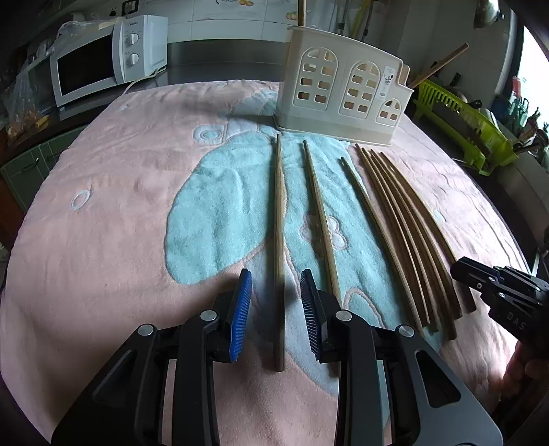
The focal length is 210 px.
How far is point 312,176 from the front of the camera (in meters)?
0.20

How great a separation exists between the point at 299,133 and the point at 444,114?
2.276 feet

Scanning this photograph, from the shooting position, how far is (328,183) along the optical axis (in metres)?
0.20

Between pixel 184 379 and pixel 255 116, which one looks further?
pixel 255 116

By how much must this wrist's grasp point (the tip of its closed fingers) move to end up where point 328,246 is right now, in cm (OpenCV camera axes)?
(3.8, -1.7, 2.3)

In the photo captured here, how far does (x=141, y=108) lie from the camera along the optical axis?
28.6 cm

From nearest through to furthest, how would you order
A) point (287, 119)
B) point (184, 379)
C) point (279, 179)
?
point (184, 379) → point (279, 179) → point (287, 119)

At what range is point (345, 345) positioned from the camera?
2.44 inches

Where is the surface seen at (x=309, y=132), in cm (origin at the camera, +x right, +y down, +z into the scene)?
(4.4, -12.2, 26.8)

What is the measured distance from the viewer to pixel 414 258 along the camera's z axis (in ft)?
0.53

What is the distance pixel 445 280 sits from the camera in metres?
0.15

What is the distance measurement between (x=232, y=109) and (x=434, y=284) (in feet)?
1.15

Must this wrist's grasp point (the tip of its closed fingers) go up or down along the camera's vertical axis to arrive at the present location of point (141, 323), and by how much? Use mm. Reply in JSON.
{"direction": "down", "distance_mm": 26}

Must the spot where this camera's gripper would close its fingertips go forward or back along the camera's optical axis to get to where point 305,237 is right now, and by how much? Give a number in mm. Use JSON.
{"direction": "forward", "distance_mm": 30}

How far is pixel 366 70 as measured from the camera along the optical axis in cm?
19.7

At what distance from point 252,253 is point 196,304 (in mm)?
51

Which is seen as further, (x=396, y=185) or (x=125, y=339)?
(x=396, y=185)

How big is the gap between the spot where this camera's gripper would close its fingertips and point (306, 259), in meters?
0.03

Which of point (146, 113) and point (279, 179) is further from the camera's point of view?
point (146, 113)

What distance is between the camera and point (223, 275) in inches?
5.10

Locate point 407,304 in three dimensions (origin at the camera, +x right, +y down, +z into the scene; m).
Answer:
(0.101, 0.064, 0.132)

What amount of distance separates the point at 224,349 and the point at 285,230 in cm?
11.0

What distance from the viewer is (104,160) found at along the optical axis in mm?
182

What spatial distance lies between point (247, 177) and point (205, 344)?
15.4 centimetres

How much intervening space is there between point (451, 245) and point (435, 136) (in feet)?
1.98

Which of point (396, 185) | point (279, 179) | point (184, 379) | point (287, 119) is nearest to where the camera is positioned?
point (184, 379)

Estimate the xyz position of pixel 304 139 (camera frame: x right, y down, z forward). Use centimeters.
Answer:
(3.5, -10.4, 25.4)
